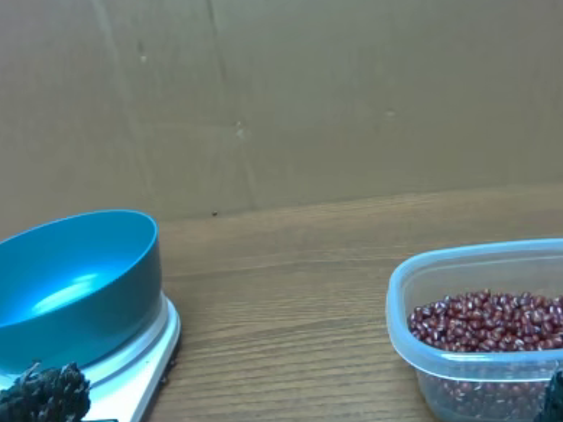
range to the blue bowl at (48, 292): 43.8 centimeters.
Distance (the blue bowl at (48, 292), the white scale at (126, 399)): 15.6 centimeters.
3D dist the spot at (487, 162) to the spot at (288, 363): 37.6 centimeters.
the spot at (194, 159) depth: 64.1 centimeters.
